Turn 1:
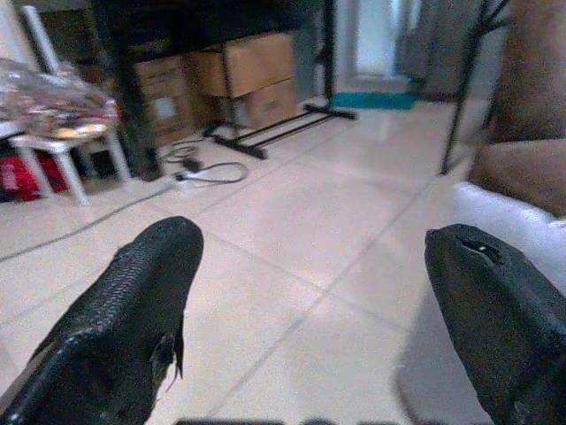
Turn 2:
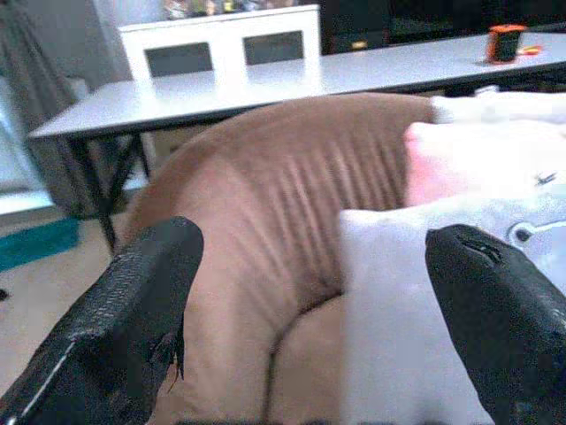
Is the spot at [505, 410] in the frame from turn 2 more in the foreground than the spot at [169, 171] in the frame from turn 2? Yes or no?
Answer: Yes
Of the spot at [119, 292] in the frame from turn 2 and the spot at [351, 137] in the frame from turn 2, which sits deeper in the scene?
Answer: spot at [351, 137] in the frame from turn 2
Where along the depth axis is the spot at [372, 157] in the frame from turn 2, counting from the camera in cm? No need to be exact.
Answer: 70
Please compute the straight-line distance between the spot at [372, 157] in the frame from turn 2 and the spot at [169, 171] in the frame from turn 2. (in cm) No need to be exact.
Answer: 37
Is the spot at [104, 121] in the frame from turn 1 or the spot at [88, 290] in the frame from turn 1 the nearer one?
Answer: spot at [88, 290] in the frame from turn 1
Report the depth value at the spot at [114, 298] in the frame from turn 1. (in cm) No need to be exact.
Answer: 6
